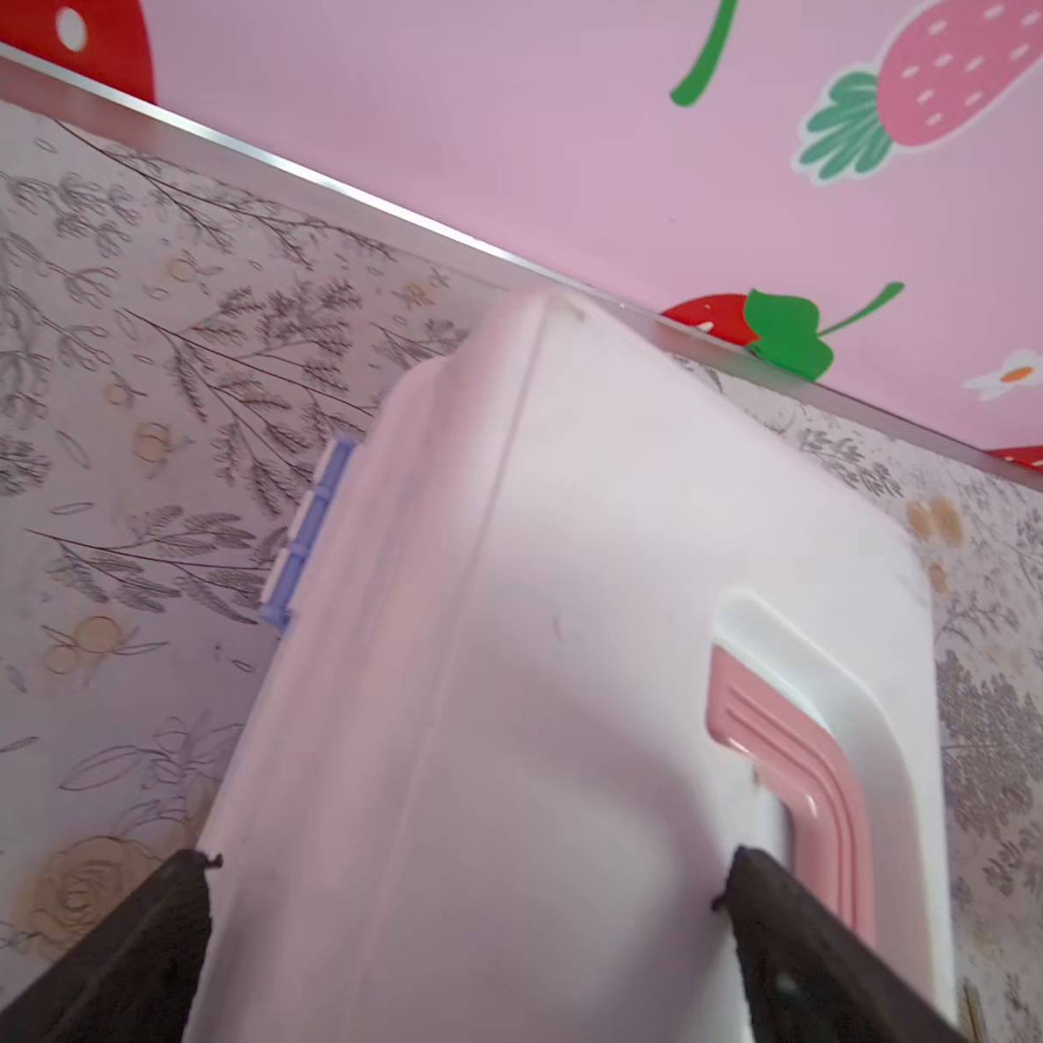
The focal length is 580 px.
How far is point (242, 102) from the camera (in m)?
0.254
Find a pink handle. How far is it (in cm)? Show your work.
Pixel: (754, 719)
Endpoints: (719, 646), (873, 903)
Apparent size = √((873 - 719)² + (903 - 646)²) = 300 px
Actual size ≈ 6.2 cm
Depth = focal length × actual size / apparent size = 580 × 6.2 / 300 = 12.0 cm
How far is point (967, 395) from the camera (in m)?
0.460
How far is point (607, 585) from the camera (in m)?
0.113
